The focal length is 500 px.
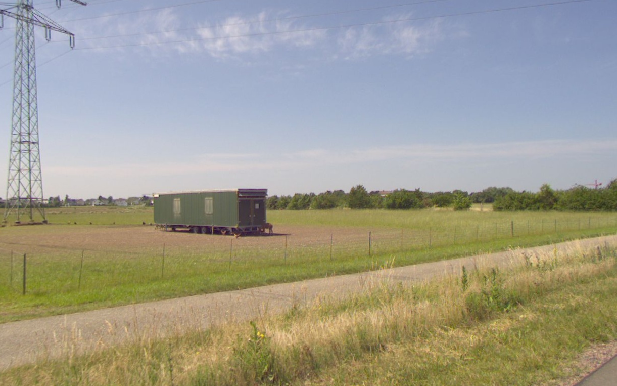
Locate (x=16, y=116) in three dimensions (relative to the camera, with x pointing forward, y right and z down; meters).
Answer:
(55.97, -34.87, -8.79)

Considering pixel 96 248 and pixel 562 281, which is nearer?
pixel 562 281

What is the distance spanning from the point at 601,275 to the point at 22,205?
61131 mm

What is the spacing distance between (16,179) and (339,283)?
52586mm

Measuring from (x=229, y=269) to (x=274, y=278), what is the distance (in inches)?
103

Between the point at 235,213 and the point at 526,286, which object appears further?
the point at 235,213

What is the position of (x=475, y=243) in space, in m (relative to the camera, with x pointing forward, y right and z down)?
(28.83, 8.95, 2.65)

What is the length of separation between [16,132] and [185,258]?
4794 cm

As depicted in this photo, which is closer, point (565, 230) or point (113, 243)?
point (113, 243)

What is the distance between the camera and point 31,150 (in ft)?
183

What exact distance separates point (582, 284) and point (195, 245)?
68.1ft

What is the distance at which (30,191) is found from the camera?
189 feet

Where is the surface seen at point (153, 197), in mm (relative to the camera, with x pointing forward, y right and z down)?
(44590, -14220, 371)

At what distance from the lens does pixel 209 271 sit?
15.9 m

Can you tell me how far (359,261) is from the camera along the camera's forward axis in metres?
19.0

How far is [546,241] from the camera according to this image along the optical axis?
30.1 meters

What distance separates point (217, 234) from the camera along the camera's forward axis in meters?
38.1

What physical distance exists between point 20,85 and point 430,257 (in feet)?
175

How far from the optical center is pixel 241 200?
121 feet

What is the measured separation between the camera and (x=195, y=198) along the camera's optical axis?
4014cm

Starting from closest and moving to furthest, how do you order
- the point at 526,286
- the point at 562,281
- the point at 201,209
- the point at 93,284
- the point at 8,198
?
the point at 526,286 < the point at 562,281 < the point at 93,284 < the point at 201,209 < the point at 8,198

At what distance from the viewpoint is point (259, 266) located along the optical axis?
17655 mm

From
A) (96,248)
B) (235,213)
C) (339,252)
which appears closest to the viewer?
(339,252)
